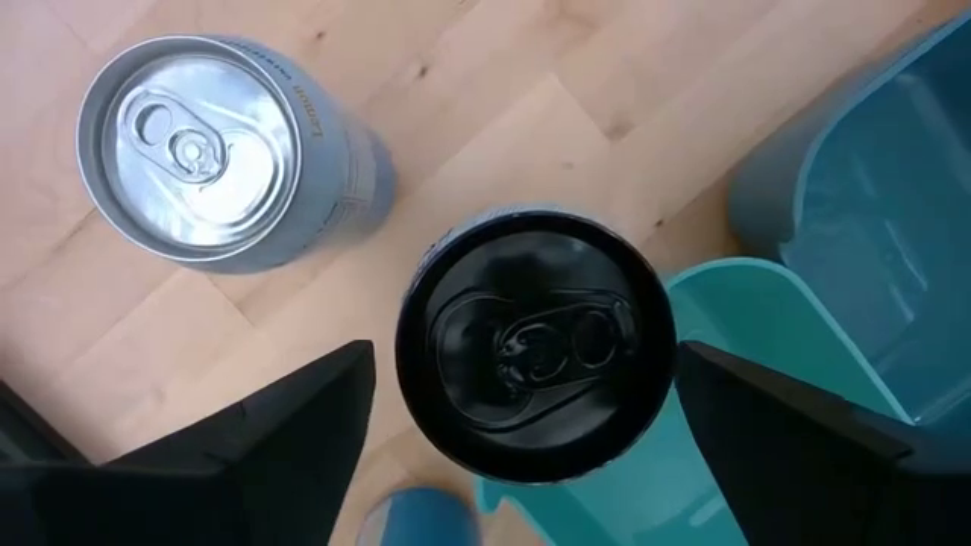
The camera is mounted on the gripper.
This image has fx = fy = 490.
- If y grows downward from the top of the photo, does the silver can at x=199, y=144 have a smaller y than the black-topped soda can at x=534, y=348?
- Yes
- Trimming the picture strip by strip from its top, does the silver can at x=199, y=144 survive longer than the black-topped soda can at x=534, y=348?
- No
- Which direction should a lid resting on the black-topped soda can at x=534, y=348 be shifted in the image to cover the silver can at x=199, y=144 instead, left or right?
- Left
